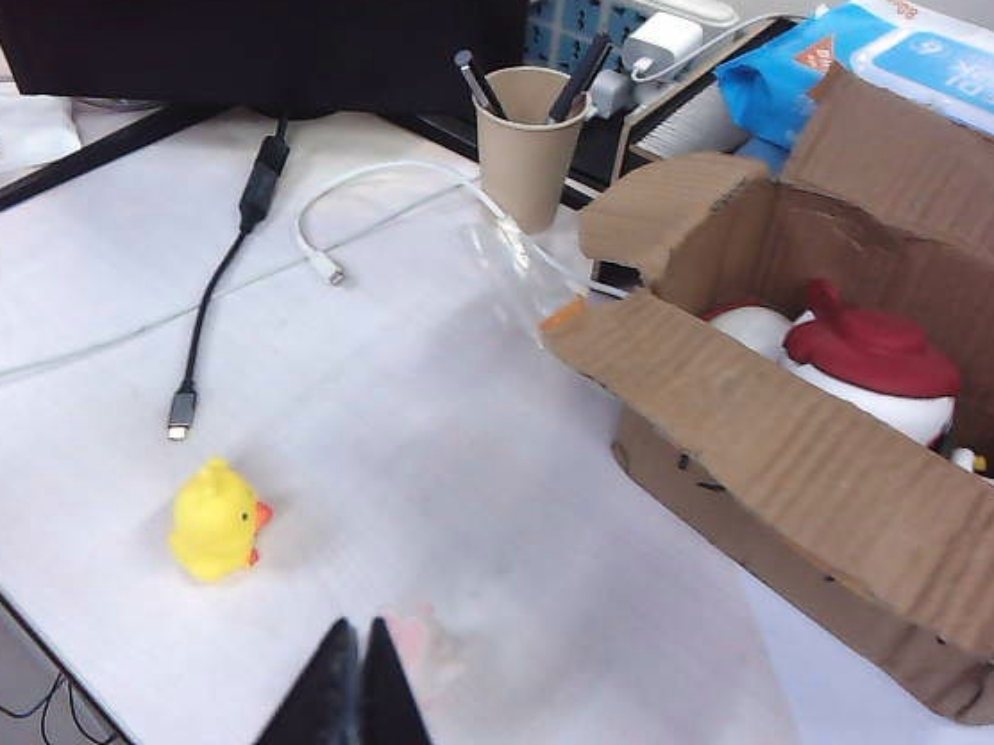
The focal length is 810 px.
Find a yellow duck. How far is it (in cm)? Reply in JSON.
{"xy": [219, 511], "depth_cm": 35.2}
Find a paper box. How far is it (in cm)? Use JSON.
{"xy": [866, 529], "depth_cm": 26.1}
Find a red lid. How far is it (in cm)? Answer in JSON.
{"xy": [873, 351], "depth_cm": 32.5}
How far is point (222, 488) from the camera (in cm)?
35.6
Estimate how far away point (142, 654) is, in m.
0.353
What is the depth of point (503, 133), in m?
0.507
